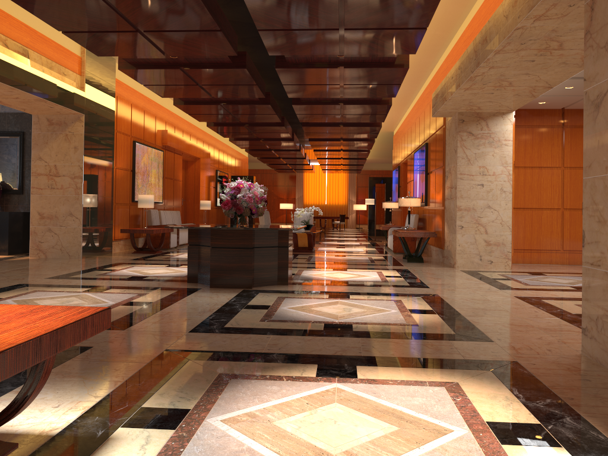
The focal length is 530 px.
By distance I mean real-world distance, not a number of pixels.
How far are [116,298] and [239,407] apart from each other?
343cm

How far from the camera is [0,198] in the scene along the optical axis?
36.3 feet

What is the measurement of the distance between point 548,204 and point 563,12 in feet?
20.5

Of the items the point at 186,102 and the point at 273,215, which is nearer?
the point at 186,102

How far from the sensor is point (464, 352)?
11.7ft

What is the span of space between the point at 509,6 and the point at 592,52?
6.67 ft

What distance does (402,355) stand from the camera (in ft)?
11.4

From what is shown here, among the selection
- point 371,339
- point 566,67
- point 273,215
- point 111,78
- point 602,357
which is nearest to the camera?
point 602,357

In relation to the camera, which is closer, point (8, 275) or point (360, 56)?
point (8, 275)

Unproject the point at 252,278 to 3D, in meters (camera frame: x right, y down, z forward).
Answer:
(-0.63, 0.86, 6.36)

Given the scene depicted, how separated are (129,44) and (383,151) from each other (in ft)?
68.8

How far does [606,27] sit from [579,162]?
25.0 feet

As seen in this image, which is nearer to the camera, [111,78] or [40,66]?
[40,66]

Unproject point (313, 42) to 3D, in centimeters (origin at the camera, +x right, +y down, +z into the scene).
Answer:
(14, -227, 725)

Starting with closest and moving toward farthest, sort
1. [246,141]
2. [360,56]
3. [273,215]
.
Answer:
[360,56] < [246,141] < [273,215]

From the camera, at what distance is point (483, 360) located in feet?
11.0

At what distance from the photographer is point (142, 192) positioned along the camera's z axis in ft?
42.6

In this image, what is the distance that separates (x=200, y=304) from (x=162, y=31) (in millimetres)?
3779

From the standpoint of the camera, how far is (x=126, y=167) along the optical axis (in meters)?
12.1

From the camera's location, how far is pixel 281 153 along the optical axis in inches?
822

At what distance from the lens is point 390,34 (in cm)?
689

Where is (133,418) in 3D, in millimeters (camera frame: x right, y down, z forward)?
(-760, 944, 2351)

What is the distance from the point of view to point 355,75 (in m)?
8.92
